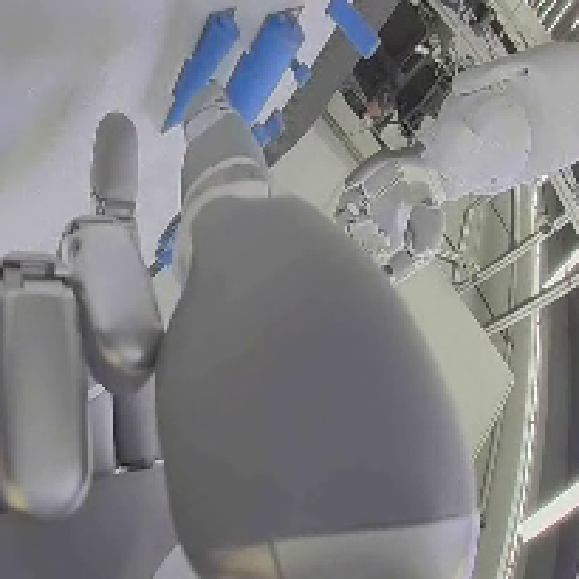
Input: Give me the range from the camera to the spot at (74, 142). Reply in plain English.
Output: Estimated at 12.4 cm.
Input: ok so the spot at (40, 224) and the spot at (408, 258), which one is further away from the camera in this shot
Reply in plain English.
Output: the spot at (408, 258)
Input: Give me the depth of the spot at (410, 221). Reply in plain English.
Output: The camera is 43.2 cm from the spot at (410, 221).
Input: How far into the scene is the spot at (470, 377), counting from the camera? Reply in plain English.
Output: Close to 137.8 cm.
